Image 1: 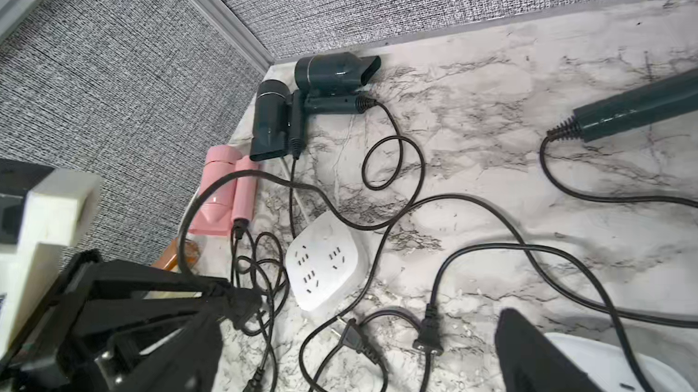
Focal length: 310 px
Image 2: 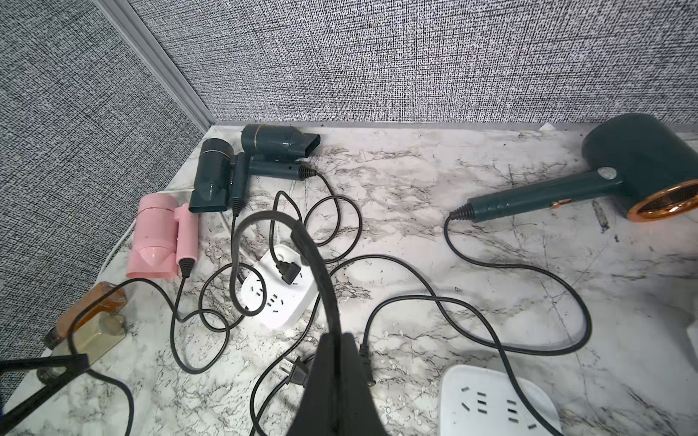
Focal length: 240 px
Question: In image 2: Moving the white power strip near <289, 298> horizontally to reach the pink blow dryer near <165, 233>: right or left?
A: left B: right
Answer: A

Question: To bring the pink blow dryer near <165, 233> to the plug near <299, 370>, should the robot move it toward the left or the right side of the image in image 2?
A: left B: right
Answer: B

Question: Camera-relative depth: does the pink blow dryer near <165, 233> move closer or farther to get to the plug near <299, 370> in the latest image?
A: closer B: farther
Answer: A

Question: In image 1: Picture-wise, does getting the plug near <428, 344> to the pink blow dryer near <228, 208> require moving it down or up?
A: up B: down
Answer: A

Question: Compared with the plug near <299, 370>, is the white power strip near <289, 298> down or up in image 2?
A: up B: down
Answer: A

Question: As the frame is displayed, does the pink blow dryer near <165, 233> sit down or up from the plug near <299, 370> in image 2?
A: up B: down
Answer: A

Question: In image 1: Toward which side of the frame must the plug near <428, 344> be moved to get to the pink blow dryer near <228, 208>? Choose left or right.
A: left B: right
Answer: A

